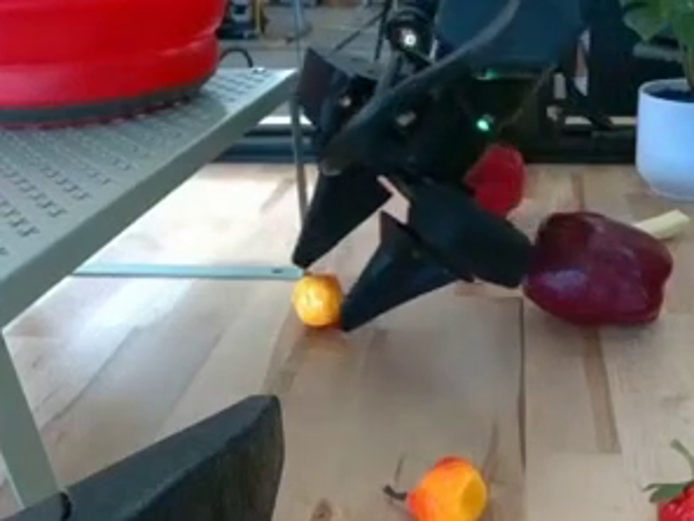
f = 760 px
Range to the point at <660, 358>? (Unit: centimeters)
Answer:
39.7 centimeters
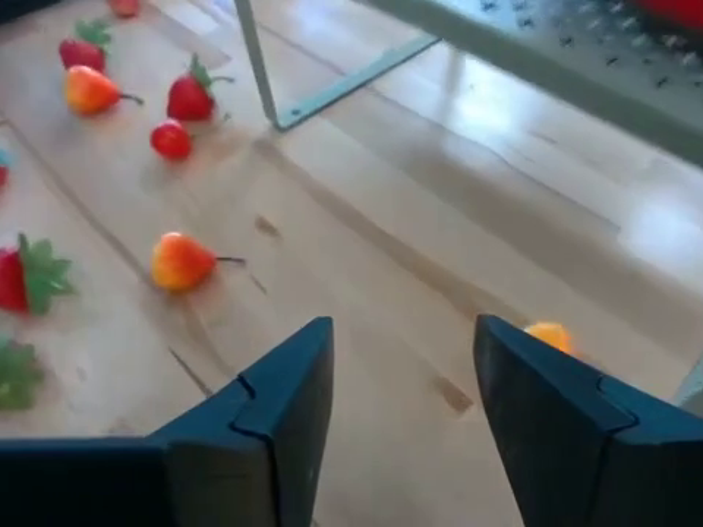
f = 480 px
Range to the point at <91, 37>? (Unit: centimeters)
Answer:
38.0 centimeters
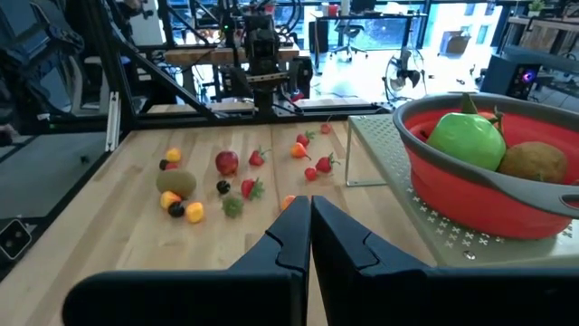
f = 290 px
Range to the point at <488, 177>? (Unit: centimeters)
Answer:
20.2 centimeters
